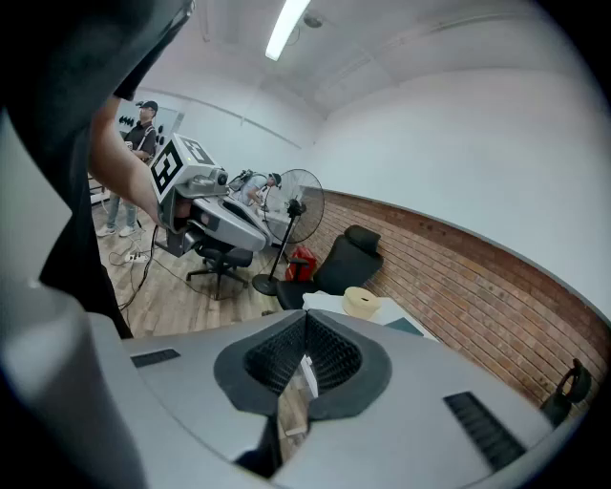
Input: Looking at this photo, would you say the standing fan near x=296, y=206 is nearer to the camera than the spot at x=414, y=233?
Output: No.
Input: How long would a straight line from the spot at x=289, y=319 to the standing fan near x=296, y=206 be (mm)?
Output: Straight line: 1532 millimetres.
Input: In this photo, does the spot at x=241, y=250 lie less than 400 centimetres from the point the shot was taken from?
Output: Yes.
